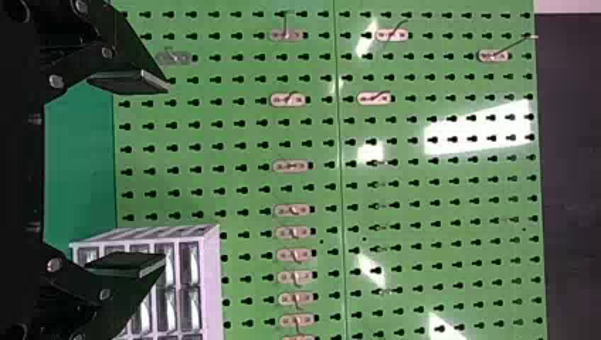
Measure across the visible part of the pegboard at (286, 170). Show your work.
Real span ≈ 85.7 cm
Edges: (116, 170), (539, 170)
Apparent span = 539 − 116 = 423 px
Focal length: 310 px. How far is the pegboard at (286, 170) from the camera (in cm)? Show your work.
Depth = focal length × real span ÷ apparent span = 310 × 85.7 ÷ 423 = 62.8 cm
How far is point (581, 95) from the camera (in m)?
0.846
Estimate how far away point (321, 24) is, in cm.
61.1
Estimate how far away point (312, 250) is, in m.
0.623
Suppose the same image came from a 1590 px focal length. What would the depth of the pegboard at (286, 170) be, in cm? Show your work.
Depth = focal length × real span ÷ apparent span = 1590 × 85.7 ÷ 423 = 322.1 cm
